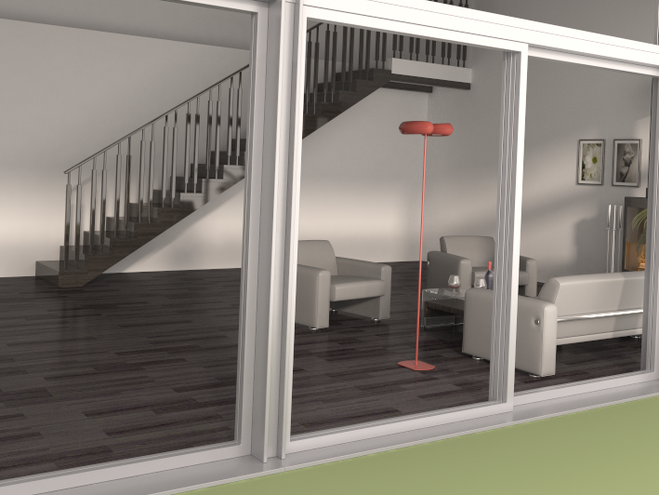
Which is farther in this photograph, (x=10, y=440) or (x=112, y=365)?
(x=112, y=365)

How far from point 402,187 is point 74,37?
543 centimetres

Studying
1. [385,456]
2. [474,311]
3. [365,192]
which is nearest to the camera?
[385,456]

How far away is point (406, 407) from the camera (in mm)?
5096

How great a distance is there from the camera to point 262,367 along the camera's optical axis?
4.02 metres

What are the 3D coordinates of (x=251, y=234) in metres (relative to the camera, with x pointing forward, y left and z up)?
(4.00, 0.38, 0.07)

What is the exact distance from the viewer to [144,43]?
10400mm

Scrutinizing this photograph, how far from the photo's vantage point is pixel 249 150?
399 cm

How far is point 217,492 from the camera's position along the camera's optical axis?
3713 mm

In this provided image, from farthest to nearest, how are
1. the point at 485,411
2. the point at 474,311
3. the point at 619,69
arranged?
1. the point at 474,311
2. the point at 619,69
3. the point at 485,411

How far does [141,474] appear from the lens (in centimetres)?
383

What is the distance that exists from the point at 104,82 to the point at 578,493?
8.12 meters

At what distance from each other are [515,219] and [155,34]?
8.03m

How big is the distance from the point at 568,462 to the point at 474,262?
16.9 ft

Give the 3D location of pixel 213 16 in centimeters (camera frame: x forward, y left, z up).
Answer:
(1192, 171, 339)

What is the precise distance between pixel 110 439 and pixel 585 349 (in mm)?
4160

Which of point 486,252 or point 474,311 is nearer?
point 474,311

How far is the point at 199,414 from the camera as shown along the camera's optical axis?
481 centimetres

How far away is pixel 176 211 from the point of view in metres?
9.83

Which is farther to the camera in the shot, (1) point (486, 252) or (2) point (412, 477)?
(1) point (486, 252)

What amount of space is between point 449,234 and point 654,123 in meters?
6.88

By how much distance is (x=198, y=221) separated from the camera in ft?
36.3

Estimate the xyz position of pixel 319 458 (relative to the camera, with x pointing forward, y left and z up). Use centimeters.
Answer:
(411, 5, -102)
